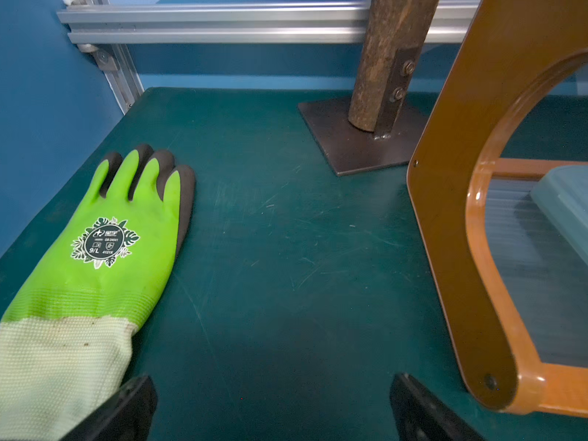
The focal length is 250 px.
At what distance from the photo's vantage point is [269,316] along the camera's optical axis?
0.164 m

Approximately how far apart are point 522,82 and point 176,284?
0.752ft

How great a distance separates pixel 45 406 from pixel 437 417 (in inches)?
7.12

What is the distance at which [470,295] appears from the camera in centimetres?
14.5

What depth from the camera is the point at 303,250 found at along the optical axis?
0.646 ft

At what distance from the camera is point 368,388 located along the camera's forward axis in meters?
0.140

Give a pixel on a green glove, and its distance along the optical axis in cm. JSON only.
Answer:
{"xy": [107, 247], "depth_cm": 17.5}

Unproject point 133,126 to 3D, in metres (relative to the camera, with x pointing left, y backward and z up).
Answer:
(0.210, -0.311, 0.114)

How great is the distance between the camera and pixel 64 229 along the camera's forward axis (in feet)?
0.619

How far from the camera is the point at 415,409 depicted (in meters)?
0.075

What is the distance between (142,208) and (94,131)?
210 millimetres

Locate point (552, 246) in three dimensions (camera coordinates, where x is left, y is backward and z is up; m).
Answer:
(-0.192, -0.200, -0.018)

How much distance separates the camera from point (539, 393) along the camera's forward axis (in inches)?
4.24

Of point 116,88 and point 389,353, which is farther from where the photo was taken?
point 116,88

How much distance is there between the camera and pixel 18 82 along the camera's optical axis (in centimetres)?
23.0

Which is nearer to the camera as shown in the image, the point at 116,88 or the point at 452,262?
the point at 452,262

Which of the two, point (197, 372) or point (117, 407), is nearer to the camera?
point (117, 407)

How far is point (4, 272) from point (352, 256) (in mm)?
278
